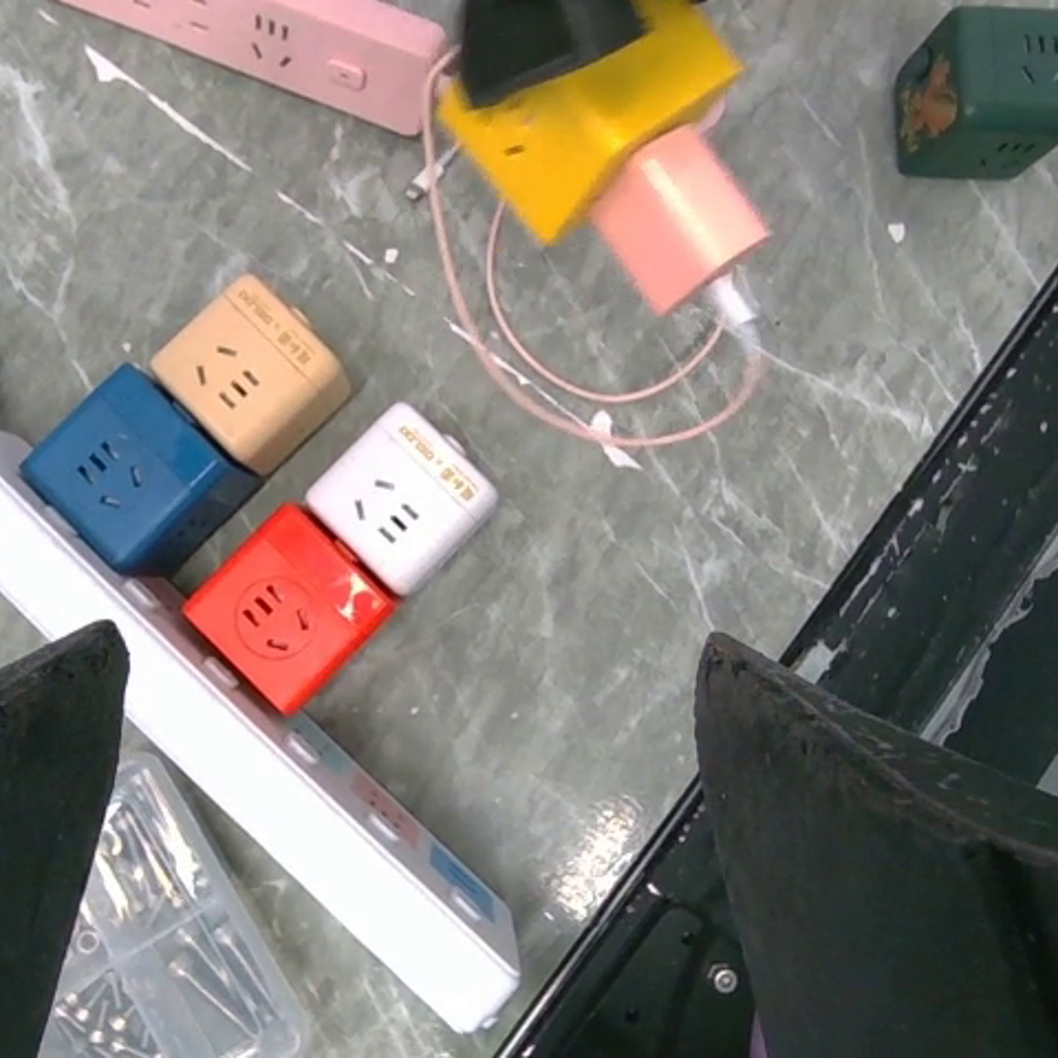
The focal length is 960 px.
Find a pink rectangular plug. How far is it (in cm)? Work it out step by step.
Location: (675, 219)
Edge pixels: (631, 159), (717, 276)
Span in the image = sqrt((717 - 631)^2 + (276 - 159)^2) = 145 px
Actual span: about 4.2 cm
Distance from the camera = focal length * actual span / span in the image = 960 * 4.2 / 145 = 27.8 cm
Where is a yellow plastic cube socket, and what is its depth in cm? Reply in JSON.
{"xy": [552, 142], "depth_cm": 28.0}
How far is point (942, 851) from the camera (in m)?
0.074
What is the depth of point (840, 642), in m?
0.433
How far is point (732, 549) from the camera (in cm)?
43.7
